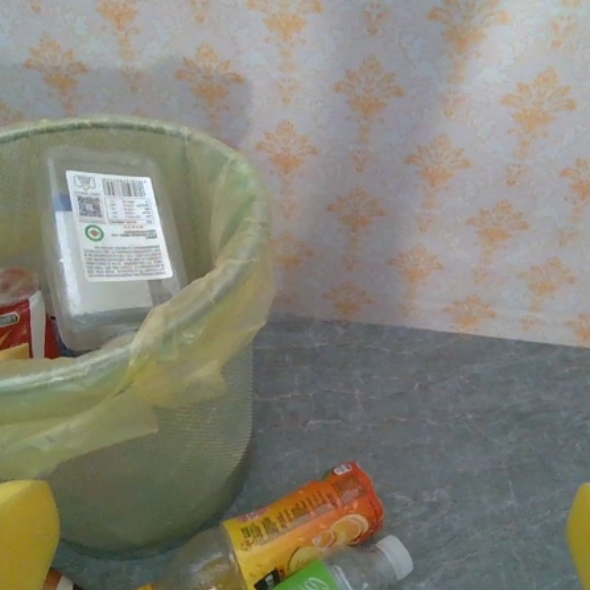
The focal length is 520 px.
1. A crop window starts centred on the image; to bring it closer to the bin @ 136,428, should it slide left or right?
left
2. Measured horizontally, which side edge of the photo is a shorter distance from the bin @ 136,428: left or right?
left
